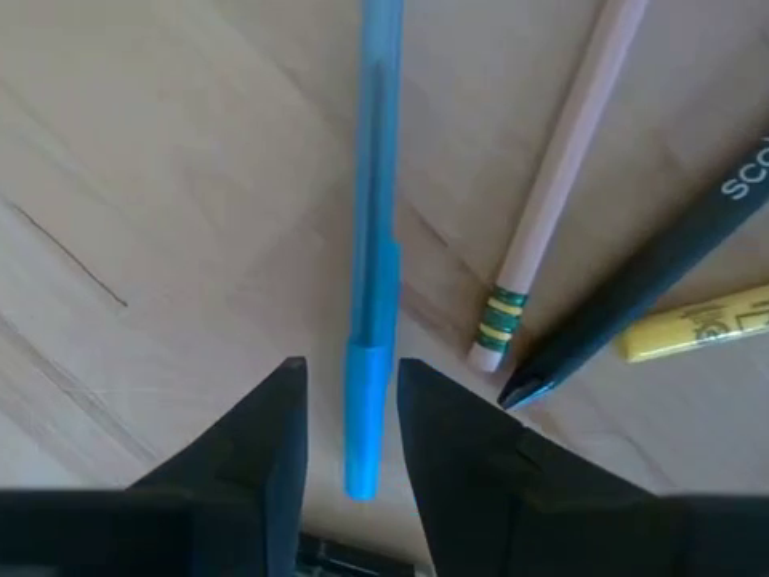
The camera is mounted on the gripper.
For someone facing the lens head-on, which arm, left or right, would have to reach across their body to touch the black pen at 696,241?
=> right
If the blue pen at 370,290 is struck on the side facing toward the black pen at 696,241, which way does it get knocked from the camera's view, left or right?
=> left
